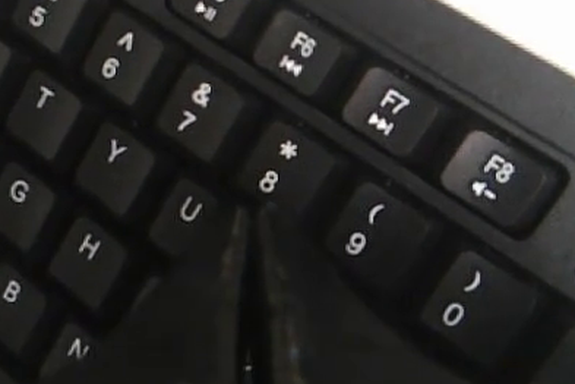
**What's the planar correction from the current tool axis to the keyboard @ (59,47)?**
left: 3.7 cm / up: 3.2 cm

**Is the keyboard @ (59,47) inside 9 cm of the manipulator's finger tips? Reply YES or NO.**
YES

